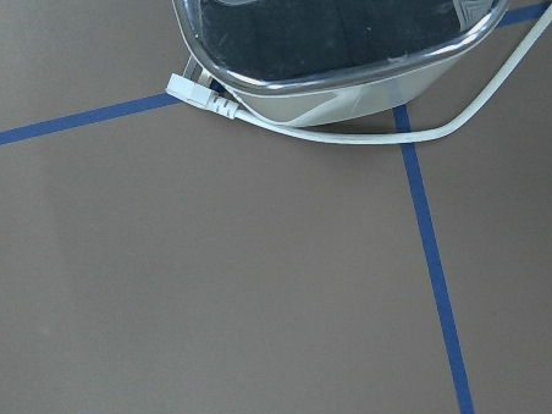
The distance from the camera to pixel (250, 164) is forty-three centimetres.
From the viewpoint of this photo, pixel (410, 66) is twenty-four centimetres away.
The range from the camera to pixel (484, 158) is forty-one centimetres.
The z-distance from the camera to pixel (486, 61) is forty-one centimetres.
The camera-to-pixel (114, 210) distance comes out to forty-four centimetres.
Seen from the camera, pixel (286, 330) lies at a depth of forty-three centimetres.
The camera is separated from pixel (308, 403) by forty-three centimetres.
